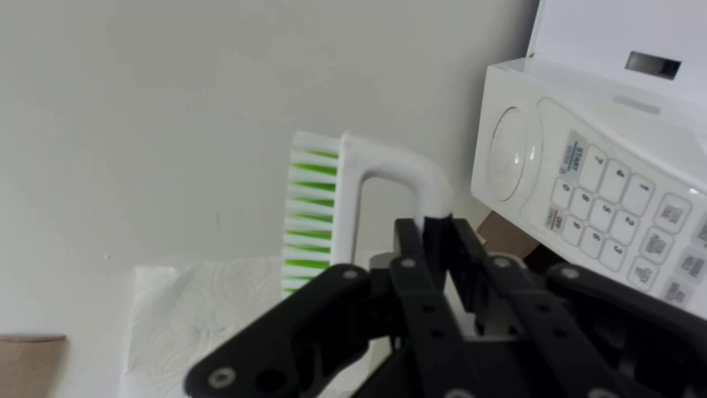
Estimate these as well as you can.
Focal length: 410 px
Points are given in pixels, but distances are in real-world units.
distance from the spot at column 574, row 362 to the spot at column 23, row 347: 25.0cm
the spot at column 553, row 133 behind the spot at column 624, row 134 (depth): 3.0cm
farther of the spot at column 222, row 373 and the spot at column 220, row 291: the spot at column 220, row 291
